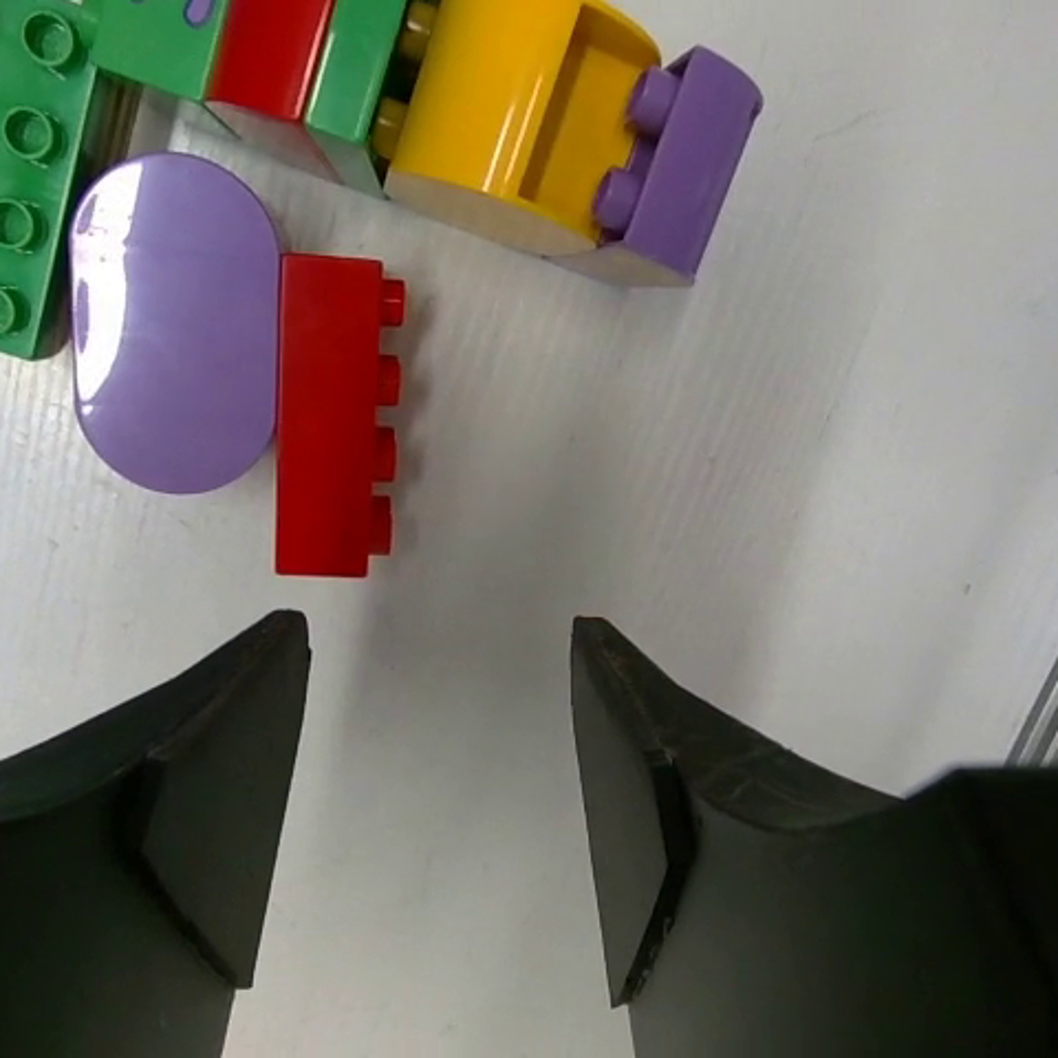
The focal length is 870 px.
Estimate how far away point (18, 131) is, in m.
0.154
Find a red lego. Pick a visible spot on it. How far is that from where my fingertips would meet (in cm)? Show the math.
Where the fingertips would meet: pixel (434, 635), depth ≈ 14.9 cm
Red lego: pixel (338, 298), depth ≈ 16.5 cm
Forward = object depth - fingertip depth = 16.5 - 14.9 = 1.6 cm
Right of the fingertips ≈ -1.9 cm
Down from the fingertips ≈ -6.2 cm
Straight-line distance = sqrt(forward^2 + right^2 + down^2) = sqrt(1.6^2 + (-1.9)^2 + (-6.2)^2) = 6.7 cm
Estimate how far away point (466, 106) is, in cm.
13.3
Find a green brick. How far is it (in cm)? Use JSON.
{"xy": [1, 93], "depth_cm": 15.2}
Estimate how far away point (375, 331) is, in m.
0.168
